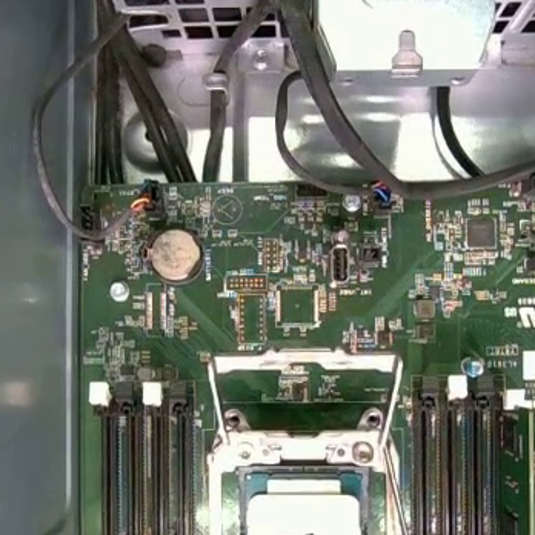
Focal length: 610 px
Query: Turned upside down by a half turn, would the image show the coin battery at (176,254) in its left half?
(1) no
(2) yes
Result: (1) no
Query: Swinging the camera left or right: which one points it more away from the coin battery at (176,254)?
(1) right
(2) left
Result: (1) right
